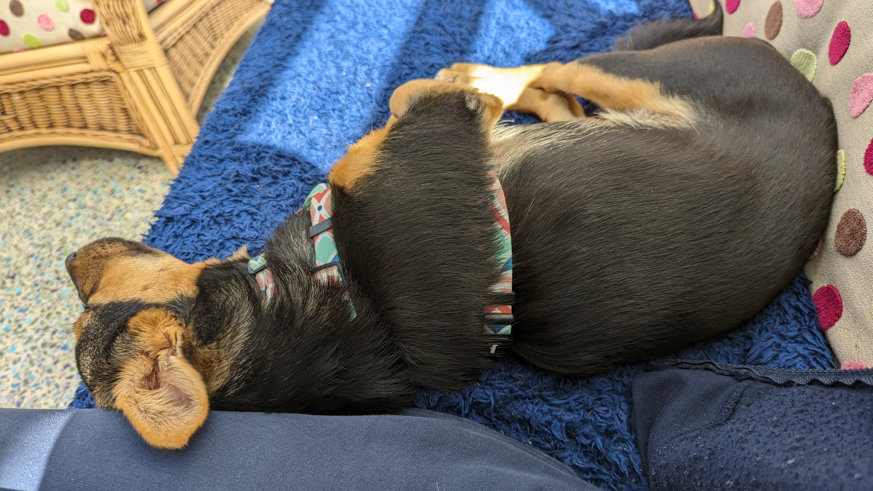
**Question:** The black and tan puppy is how far from the camera?
**Answer:** I'd say 39 cm.

**Question:** Less than 20 cm between the lens and the colorful patterned harness? Write 1 for yes and 0 for no.
**Answer:** 0

**Question:** The point at (197, 202) and the point at (246, 305): which one is nearer to the camera?
**Answer:** The point at (246, 305) is closer.

